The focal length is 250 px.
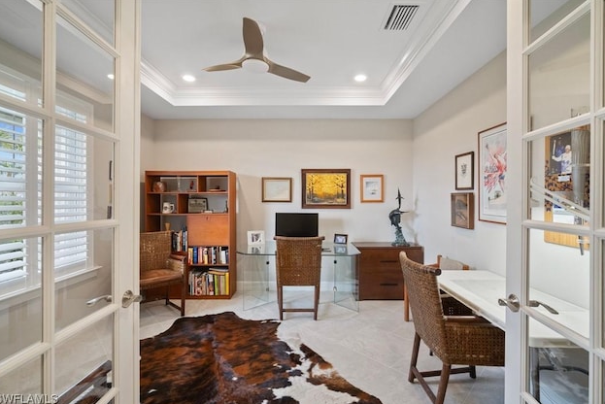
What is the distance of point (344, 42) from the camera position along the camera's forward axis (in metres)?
2.26

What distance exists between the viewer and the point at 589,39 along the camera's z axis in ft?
2.44

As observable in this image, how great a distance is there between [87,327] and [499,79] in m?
3.01

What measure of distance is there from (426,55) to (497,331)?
2.12 m

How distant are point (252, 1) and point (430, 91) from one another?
2093 millimetres

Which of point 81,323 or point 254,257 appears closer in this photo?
point 81,323

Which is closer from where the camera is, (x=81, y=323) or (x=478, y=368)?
(x=81, y=323)

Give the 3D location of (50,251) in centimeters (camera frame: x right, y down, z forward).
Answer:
(-70, 14, 71)

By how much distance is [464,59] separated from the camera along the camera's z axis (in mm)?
2209

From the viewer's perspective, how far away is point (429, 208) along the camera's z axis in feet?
10.9

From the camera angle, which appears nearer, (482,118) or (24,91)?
(24,91)

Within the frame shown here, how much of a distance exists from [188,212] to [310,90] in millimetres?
2298

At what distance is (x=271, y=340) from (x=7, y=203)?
2.24 m

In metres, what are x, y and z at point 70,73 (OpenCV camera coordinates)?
(-0.72, -0.40, 0.78)

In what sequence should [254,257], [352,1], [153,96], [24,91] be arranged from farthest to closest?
1. [254,257]
2. [153,96]
3. [352,1]
4. [24,91]

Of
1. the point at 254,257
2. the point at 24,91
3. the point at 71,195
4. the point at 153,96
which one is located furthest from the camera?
the point at 254,257

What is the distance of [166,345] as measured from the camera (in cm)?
230

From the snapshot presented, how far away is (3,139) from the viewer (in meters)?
0.62

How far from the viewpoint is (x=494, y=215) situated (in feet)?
7.14

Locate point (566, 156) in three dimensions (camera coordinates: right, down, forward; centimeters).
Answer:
(86, -15, 83)

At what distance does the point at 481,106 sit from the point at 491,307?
5.95 feet

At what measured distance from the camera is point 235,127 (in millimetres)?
3817

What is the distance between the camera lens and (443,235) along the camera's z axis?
2987 millimetres
